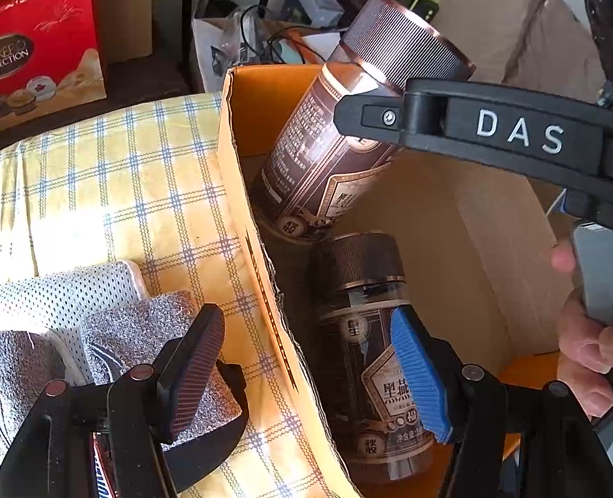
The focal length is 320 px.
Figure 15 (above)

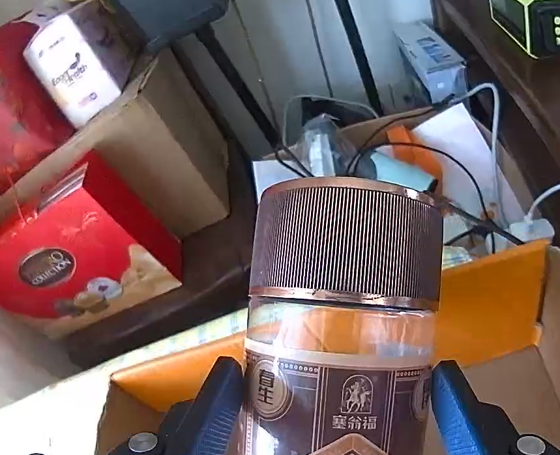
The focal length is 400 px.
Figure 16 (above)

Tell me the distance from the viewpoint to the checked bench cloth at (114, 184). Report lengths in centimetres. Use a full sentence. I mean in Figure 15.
Seen from the camera, the checked bench cloth at (114, 184) lies at a depth of 21.5cm.

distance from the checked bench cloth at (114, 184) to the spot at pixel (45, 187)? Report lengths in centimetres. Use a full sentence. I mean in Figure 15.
The 3D distance between the checked bench cloth at (114, 184) and the spot at pixel (45, 187) comes to 6.7cm.

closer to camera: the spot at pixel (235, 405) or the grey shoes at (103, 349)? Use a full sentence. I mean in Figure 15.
The spot at pixel (235, 405) and the grey shoes at (103, 349) differ in depth, and the closer of them is the grey shoes at (103, 349).

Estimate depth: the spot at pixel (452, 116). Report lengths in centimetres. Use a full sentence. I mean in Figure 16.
The scene depth at the spot at pixel (452, 116) is 54.7cm.

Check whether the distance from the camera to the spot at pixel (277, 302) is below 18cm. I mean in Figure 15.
Yes

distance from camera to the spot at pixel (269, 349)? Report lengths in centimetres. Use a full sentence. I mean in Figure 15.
Seen from the camera, the spot at pixel (269, 349) lies at a depth of 21.3cm.

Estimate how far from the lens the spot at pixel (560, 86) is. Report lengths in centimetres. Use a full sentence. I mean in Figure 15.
Relative to the camera, the spot at pixel (560, 86) sits at a depth of 94.8cm.

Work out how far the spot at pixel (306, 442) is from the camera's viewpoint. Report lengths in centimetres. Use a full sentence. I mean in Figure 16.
Looking through the camera, the spot at pixel (306, 442) is about 9.0cm away.

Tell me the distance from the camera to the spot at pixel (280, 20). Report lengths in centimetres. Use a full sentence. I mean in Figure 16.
The spot at pixel (280, 20) is at a depth of 73.5cm.

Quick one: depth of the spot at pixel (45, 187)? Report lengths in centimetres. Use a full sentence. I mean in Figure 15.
From where the picture was taken, the spot at pixel (45, 187) is about 19.2cm away.

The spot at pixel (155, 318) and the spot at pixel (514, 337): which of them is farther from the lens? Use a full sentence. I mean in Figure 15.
Depth comparison of the spot at pixel (155, 318) and the spot at pixel (514, 337): the farther is the spot at pixel (514, 337).

